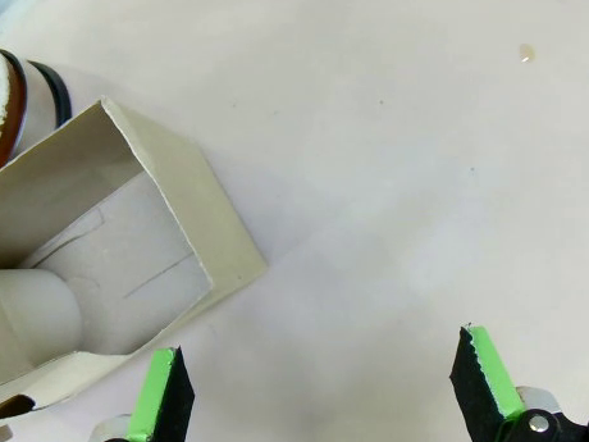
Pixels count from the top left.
Q1. I need to know if the spot at (53,337) is closer than 0.5 meters to the camera.
A1. Yes

Q2. Estimate depth: the spot at (310,171). Use a full sentence.
A2. Looking through the camera, the spot at (310,171) is about 0.243 meters away.

Q3. How far is the spot at (310,171) away from the spot at (179,96)? Use a full sentence.
A3. The vector from the spot at (310,171) to the spot at (179,96) has a length of 0.089 meters.

Q4. For the log: distance between the spot at (53,337) and the spot at (459,233)? Use a full sentence.
A4. In the real scene, the spot at (53,337) and the spot at (459,233) are separated by 0.221 meters, point to point.

Q5. Estimate the distance from the camera to the spot at (240,437). Use a full sentence.
A5. Measured from the camera, the spot at (240,437) is 0.237 meters away.

Q6. Range to the spot at (133,212)? Use a full sentence.
A6. From where the picture was taken, the spot at (133,212) is about 0.257 meters away.

Q7. Give the depth of the spot at (179,96) relative to the camera. Use a full sentence.
A7. Measured from the camera, the spot at (179,96) is 0.258 meters away.

